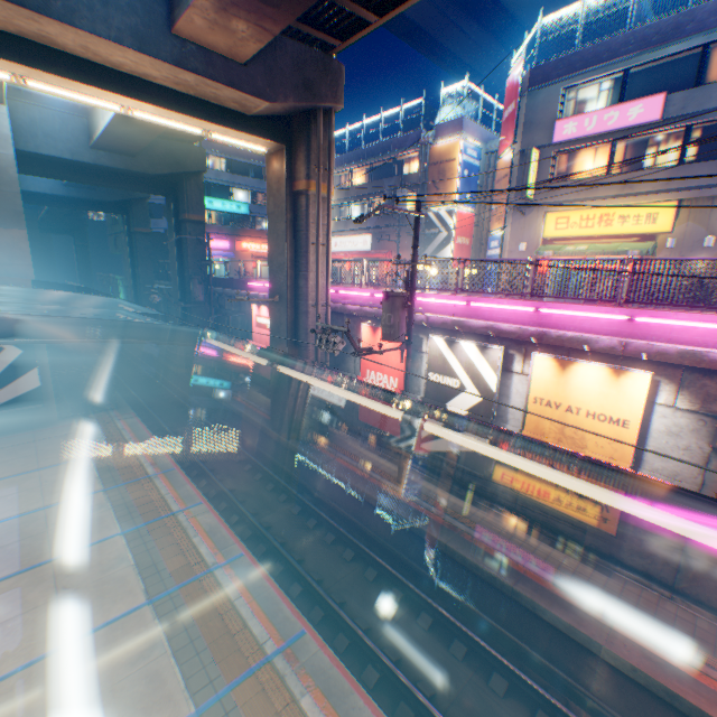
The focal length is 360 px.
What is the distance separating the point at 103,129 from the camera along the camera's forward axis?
16938mm

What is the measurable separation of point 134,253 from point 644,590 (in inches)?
1633

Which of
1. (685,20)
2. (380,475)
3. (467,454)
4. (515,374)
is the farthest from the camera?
(685,20)

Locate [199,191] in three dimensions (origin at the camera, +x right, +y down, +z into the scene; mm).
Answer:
(-10647, -11249, 24078)

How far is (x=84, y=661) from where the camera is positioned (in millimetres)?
7094

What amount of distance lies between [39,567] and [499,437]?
12.4m

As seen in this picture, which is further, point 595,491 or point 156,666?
point 156,666

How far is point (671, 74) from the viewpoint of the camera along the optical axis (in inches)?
632

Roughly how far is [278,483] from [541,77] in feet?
80.5

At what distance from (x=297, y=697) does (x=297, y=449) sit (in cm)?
995

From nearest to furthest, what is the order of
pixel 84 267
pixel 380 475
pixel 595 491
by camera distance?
pixel 595 491, pixel 380 475, pixel 84 267

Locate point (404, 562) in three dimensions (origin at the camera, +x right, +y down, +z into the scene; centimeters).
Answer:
(150, 658, 1153)

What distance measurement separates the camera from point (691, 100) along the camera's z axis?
600 inches

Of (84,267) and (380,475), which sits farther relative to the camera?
(84,267)

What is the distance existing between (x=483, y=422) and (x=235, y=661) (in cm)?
802

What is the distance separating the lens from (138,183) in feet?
73.6

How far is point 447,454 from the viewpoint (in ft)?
41.9

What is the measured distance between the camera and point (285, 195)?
1442 centimetres

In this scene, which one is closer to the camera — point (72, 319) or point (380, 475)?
point (72, 319)

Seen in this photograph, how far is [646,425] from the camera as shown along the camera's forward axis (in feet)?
29.5

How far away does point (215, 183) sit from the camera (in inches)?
1642

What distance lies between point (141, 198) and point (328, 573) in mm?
36099

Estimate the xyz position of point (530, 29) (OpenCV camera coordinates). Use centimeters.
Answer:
(1595, -3050, 3325)
